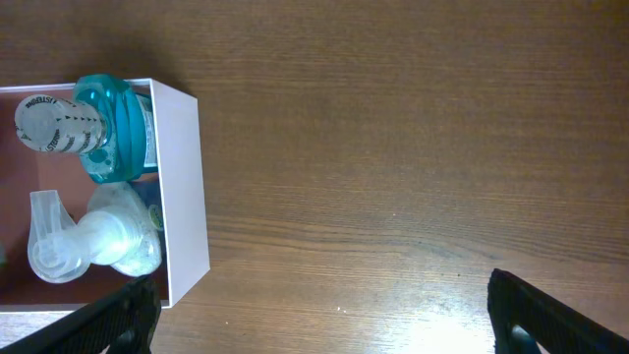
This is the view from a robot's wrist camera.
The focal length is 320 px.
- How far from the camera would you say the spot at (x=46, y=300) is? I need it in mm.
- The spot at (x=46, y=300) is at a depth of 297 mm.
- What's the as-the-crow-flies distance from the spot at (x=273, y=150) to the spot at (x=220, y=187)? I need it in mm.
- The estimated distance from the spot at (x=220, y=187) to the spot at (x=273, y=150) is 71 mm.
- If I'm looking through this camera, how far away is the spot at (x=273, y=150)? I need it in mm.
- Relative to the camera, the spot at (x=273, y=150) sits at a depth of 346 mm.
